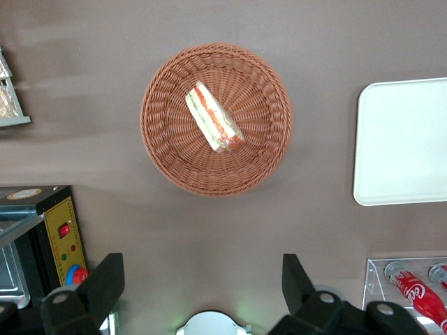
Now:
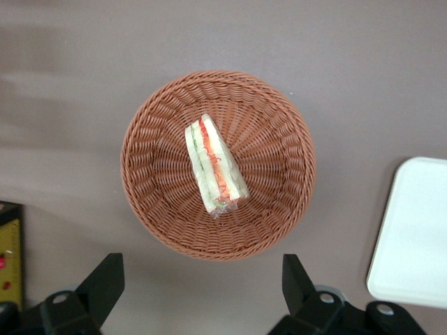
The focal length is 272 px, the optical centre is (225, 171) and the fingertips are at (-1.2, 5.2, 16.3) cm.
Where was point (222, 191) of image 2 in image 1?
[221, 132]
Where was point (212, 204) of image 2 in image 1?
[216, 143]
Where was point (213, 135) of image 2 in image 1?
[207, 95]
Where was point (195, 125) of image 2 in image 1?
[192, 92]
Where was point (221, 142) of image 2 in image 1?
[214, 100]
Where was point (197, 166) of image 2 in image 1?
[199, 120]
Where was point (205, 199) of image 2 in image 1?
[210, 141]
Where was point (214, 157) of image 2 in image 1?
[211, 111]
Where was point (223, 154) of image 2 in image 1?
[217, 107]
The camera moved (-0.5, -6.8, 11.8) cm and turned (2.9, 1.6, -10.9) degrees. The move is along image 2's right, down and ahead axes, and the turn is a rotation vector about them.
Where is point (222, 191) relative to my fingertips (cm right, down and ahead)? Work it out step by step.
In image 1: (221, 132)
Lens distortion: small
Corrected for the turn = (221, 132) rotated by (-2.9, -1.6, 10.9) degrees = (220, 145)
Disparity in y = 145 - 191 = -46 px
Pixels from centre = 145 - 171 = -26 px
Depth = (focal length · move down - pixels from centre · move ahead) / disparity = (272 · (-6.8) - (-26) · 11.8) / (-46) = (-1849.6 - (-306.8)) / (-46) = -1542.8 / (-46) = 33.5 cm
Right of the camera = (x - centre x) · depth / focal length = (222 - 225) · 33.5 / 272 = -0.4 cm
Down from the camera = (y - centre y) · depth / focal length = (191 - 171) · 33.5 / 272 = 2.5 cm
Offset = (right, down, depth) - fingertips = (-0.4, 2.5, 33.5) - (-1.2, 5.2, 16.3) = (0.8, -2.7, 17.2) cm
Between the fingers? no
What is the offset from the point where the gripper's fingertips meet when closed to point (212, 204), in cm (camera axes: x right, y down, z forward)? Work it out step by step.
In image 1: (216, 143)
Lens distortion: small
Corrected for the turn = (216, 143) rotated by (-2.9, -1.6, 10.9) degrees = (213, 155)
Disparity in y = 155 - 204 = -49 px
Pixels from centre = 155 - 171 = -16 px
Depth = (focal length · move down - pixels from centre · move ahead) / disparity = (272 · (-6.8) - (-16) · 11.8) / (-49) = (-1849.6 - (-188.8)) / (-49) = -1660.8 / (-49) = 33.9 cm
Right of the camera = (x - centre x) · depth / focal length = (212 - 225) · 33.9 / 272 = -1.6 cm
Down from the camera = (y - centre y) · depth / focal length = (204 - 171) · 33.9 / 272 = 4.1 cm
Offset = (right, down, depth) - fingertips = (-1.6, 4.1, 33.9) - (-1.2, 5.2, 16.3) = (-0.4, -1.1, 17.6) cm
Between the fingers? no
